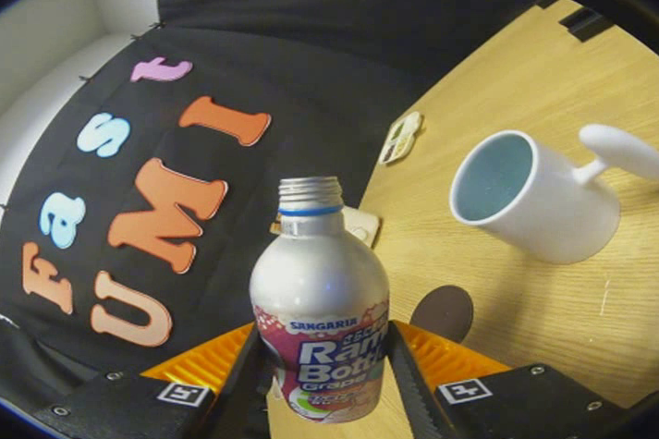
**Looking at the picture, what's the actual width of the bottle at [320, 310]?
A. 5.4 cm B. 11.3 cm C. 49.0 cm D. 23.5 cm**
A

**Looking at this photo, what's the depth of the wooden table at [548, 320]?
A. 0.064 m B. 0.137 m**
B

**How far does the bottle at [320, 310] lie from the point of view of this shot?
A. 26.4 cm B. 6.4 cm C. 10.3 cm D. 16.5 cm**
C

